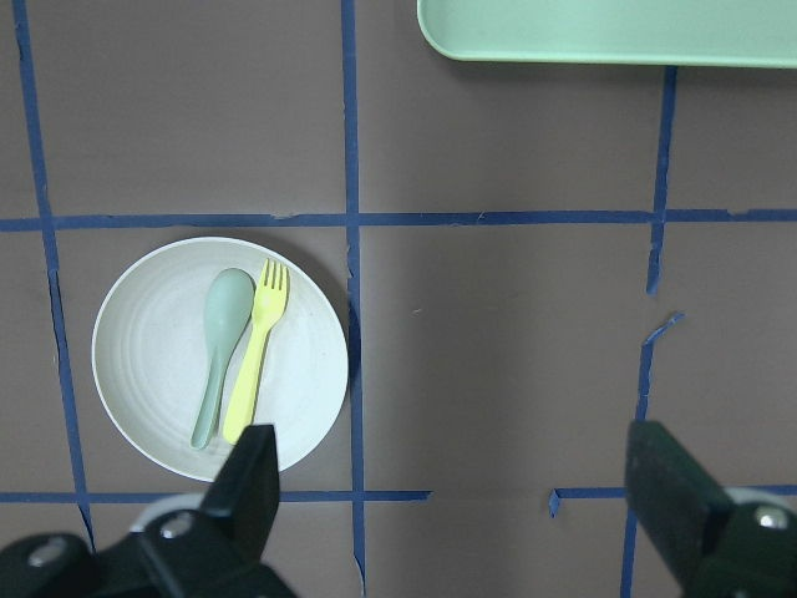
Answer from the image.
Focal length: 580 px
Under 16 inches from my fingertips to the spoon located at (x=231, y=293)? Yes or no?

yes

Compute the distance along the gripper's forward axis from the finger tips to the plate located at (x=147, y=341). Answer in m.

0.299 metres

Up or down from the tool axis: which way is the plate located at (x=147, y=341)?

down

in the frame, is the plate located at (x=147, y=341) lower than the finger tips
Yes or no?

no

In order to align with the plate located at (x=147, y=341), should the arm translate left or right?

left

